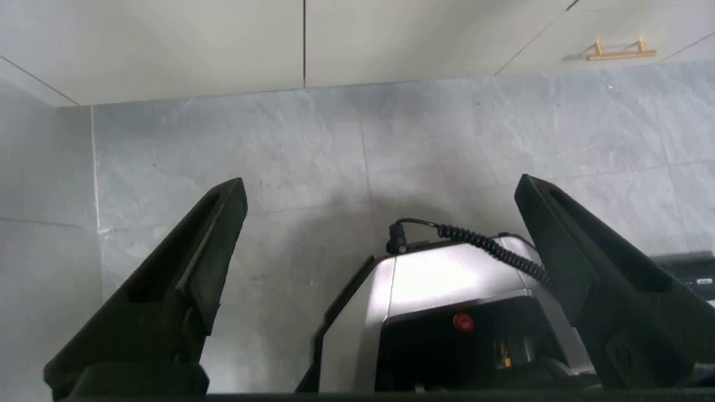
nearest pick (the surface at (322,280), the surface at (572,78)) = The surface at (322,280)
estimated 3D distance, the surface at (322,280) to the surface at (337,103) = 40.5 cm
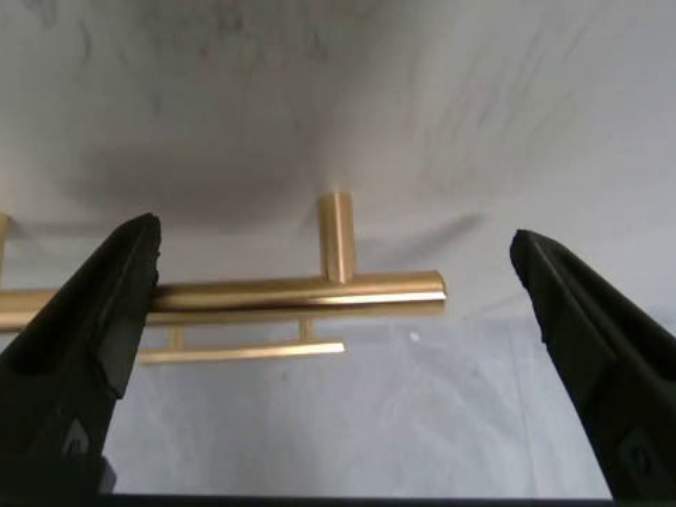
estimated 3D distance, the surface at (189,402) to the surface at (434,390) = 27.9 cm
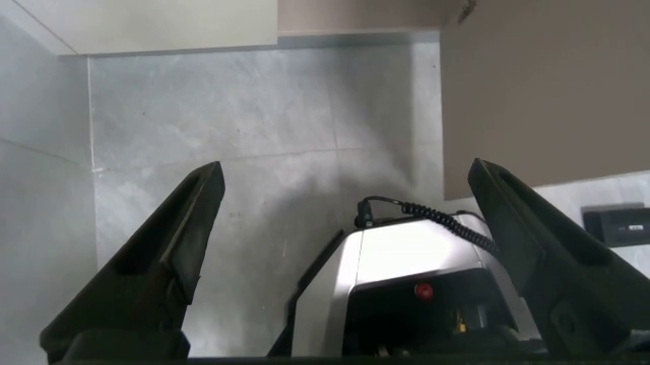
estimated 3D distance, the surface at (486,295) to the surface at (96,256) = 82.1 cm
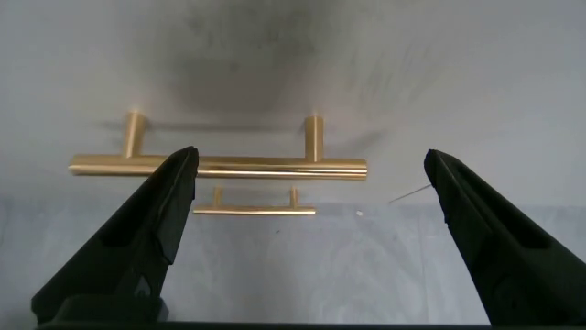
estimated 3D distance, the surface at (243,247) to the surface at (353,313) = 23.2 cm
